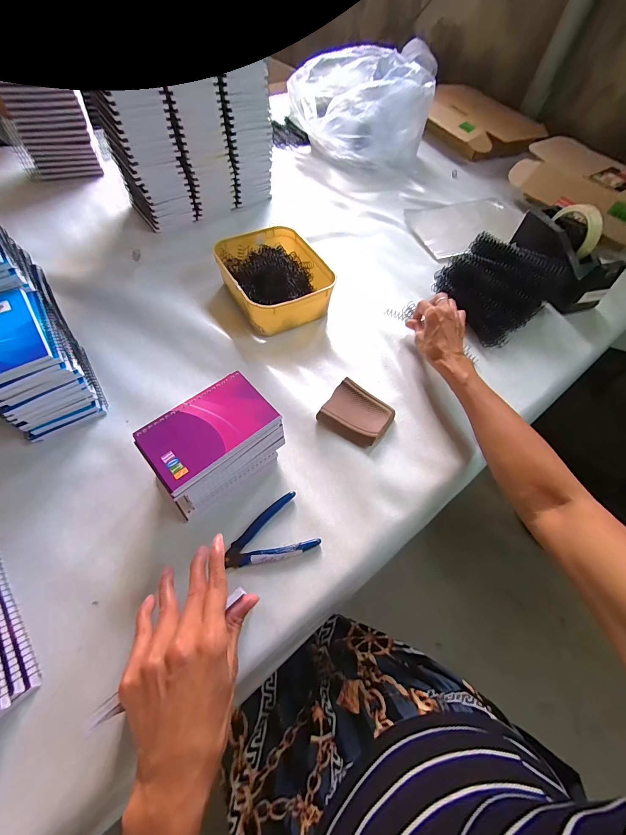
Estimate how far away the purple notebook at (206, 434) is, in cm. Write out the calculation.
Opposite edges: (150, 467), (254, 388)
Real span ≈ 13.9 cm
Span in pixels = √((254 - 150)² + (467 - 388)²) = 131 px
Focal length ≈ 320 px
Distance = focal length · real span / span in pixels = 320 · 13.9 / 131 = 34.0 cm
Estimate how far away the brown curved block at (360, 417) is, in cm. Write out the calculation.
Opposite edges: (330, 397), (384, 434)
Real span ≈ 9.2 cm
Span in pixels = √((384 - 330)² + (434 - 397)²) = 65 px
Distance = focal length · real span / span in pixels = 320 · 9.2 / 65 = 45.3 cm
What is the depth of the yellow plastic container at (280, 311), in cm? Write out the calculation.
Opposite edges: (261, 229), (296, 327)
Real span ≈ 18.0 cm
Span in pixels = √((296 - 261)² + (327 - 229)²) = 104 px
Distance = focal length · real span / span in pixels = 320 · 18.0 / 104 = 55.4 cm
